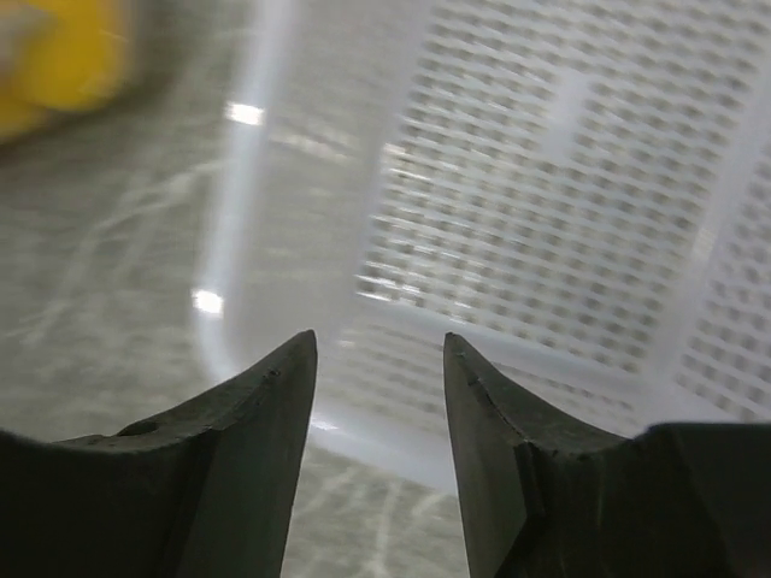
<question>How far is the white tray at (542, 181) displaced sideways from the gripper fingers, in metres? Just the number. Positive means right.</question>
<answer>0.09</answer>
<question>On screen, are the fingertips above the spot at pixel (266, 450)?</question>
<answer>yes</answer>
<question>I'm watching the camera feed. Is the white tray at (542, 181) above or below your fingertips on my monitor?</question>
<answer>above</answer>
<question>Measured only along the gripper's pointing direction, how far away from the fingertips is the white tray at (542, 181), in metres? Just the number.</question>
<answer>0.14</answer>
